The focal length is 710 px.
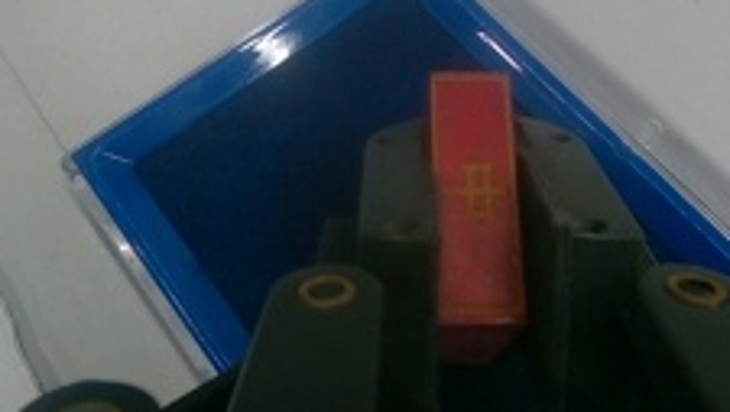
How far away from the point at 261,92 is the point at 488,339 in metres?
0.07

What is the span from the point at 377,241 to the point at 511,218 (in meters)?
0.02

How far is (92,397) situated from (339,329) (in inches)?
0.86

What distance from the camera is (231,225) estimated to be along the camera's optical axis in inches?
5.11

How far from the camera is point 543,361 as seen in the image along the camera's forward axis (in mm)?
80

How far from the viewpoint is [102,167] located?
0.441ft

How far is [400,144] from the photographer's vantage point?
101 millimetres

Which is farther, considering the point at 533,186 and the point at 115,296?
the point at 115,296

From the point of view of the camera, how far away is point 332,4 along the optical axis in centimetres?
14.4

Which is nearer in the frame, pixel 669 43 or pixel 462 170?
pixel 462 170

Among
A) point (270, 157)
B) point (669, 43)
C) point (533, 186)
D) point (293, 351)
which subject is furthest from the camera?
point (669, 43)

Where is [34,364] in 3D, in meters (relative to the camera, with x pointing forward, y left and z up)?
(0.138, 0.062, -0.029)

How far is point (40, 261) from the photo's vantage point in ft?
0.48

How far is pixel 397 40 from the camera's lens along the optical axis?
141 millimetres

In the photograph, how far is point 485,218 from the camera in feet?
0.29

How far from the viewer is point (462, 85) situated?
0.10 metres

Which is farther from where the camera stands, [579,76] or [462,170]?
[579,76]

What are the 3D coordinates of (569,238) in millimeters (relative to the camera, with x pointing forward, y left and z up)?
(74, -22, -3)

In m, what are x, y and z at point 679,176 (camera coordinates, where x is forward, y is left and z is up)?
(0.144, -0.066, 0.006)

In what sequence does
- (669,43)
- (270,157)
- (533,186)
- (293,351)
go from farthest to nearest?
(669,43), (270,157), (533,186), (293,351)

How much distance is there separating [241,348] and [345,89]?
52 millimetres

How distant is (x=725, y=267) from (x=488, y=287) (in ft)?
0.19

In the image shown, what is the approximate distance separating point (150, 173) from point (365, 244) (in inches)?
2.75
